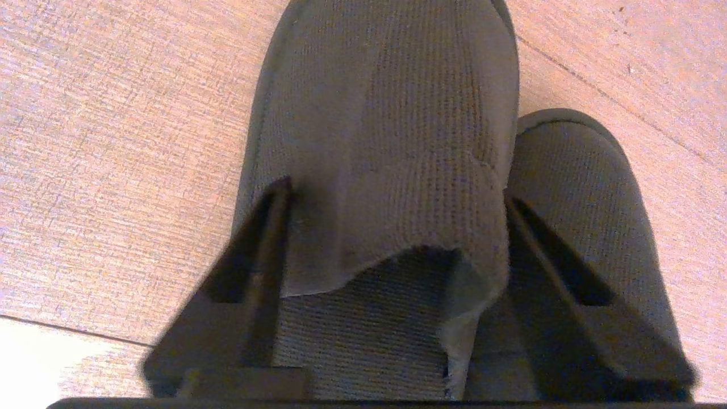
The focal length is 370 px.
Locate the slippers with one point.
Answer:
[386, 131]

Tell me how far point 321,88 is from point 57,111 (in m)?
0.092

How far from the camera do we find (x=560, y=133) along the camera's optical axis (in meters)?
0.179

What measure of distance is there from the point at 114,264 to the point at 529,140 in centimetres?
18.6

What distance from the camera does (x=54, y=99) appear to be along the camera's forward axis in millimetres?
126

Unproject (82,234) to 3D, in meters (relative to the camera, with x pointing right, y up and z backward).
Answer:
(-0.100, -0.011, -0.128)

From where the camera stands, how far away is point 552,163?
167mm

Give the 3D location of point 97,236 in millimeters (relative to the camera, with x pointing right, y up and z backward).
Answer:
(-95, -12, -130)

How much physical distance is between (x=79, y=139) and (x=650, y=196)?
314 mm

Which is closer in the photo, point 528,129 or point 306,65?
point 306,65

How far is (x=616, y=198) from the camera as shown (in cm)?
15.8

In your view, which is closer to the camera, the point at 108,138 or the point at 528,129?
the point at 108,138

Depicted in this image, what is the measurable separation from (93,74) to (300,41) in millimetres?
75

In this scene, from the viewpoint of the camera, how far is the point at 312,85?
0.423 feet

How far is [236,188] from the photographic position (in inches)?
5.79

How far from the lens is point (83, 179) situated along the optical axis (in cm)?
12.8

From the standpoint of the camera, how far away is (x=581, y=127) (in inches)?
7.21
